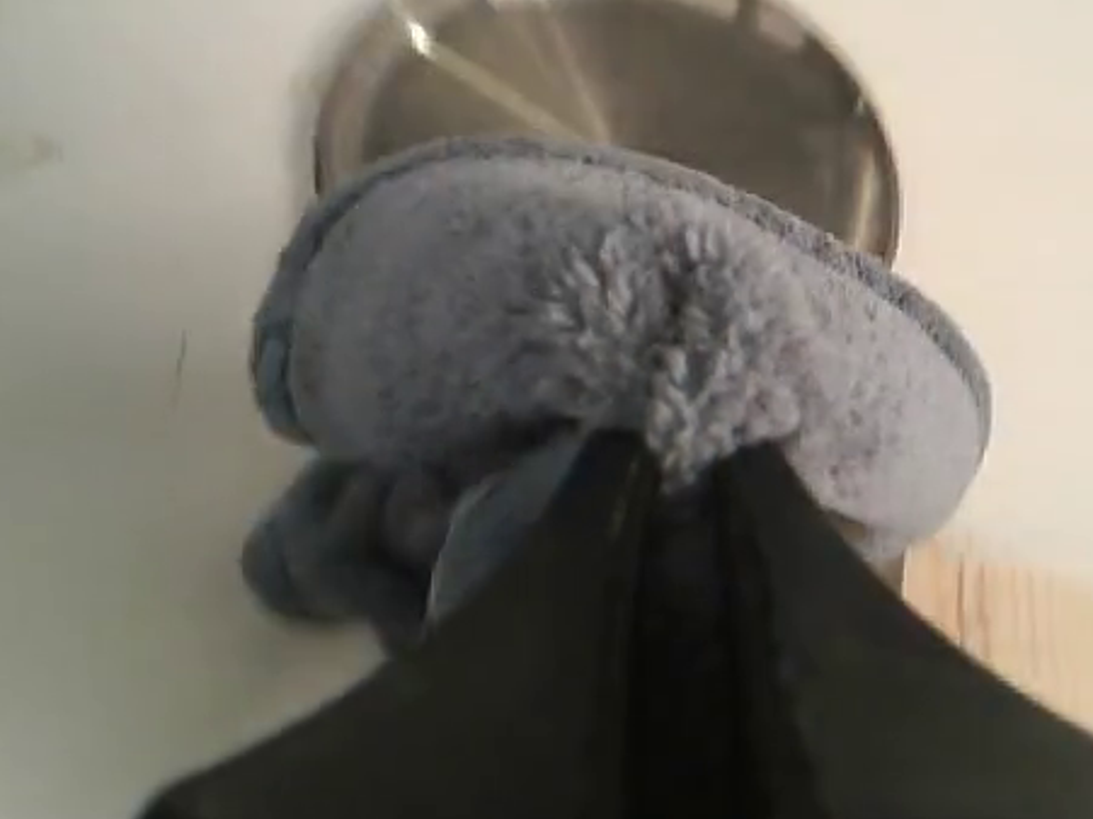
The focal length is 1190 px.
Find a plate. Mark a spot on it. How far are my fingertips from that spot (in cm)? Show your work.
Where the fingertips would meet: at (682, 576), depth ≈ 12.0 cm
Plate: at (621, 61), depth ≈ 57.8 cm
Forward = object depth - fingertip depth = 57.8 - 12.0 = 45.8 cm
Right of the fingertips ≈ -2.3 cm
Down from the fingertips ≈ -12.1 cm
Total distance = √(forward² + right² + down²) = √(45.8² + (-2.3)² + (-12.1)²) = 47.4 cm
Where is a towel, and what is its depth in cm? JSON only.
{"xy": [621, 316], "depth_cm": 13.1}
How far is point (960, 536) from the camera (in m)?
0.498
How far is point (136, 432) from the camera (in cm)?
45.4
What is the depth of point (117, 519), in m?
0.438
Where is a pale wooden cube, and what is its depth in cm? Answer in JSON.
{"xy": [1021, 626], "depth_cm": 40.2}
